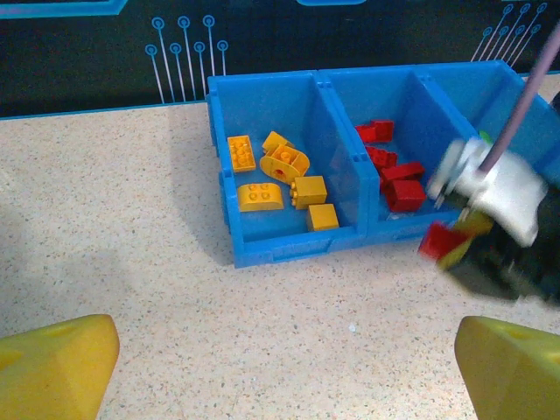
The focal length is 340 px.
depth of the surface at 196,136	54 cm.
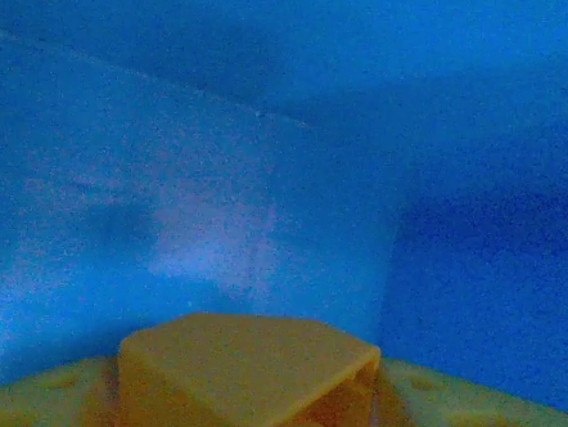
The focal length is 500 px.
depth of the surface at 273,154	14 cm.
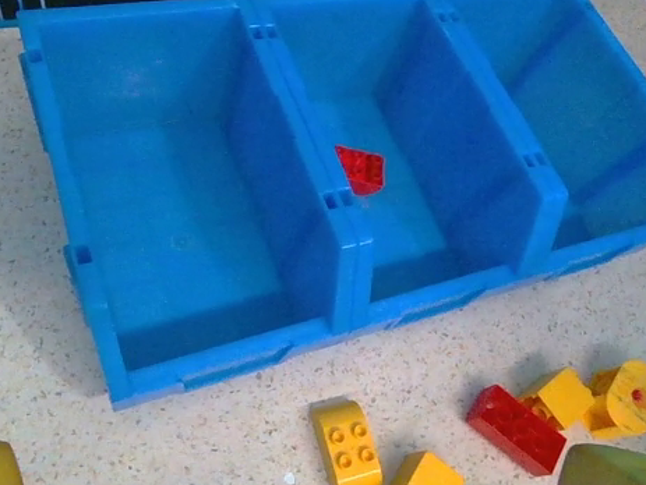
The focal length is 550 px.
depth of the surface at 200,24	37 cm.
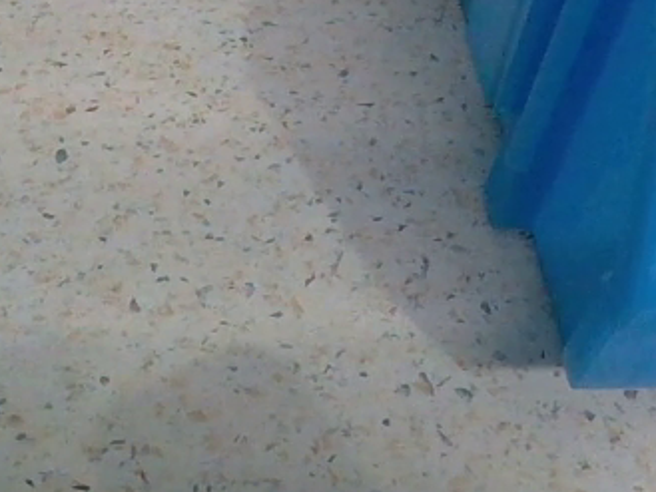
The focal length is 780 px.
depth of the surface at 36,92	24 cm.
